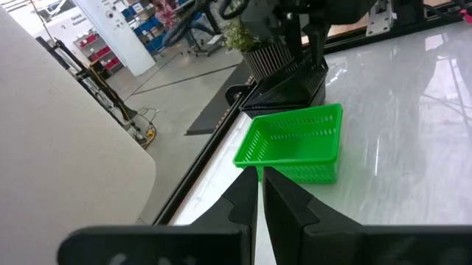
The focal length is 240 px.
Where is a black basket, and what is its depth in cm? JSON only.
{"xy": [289, 87], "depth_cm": 40.8}
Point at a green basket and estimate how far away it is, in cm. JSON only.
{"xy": [290, 142], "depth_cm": 42.9}
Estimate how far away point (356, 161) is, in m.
0.35
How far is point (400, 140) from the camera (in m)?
0.34
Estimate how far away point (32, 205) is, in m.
0.15
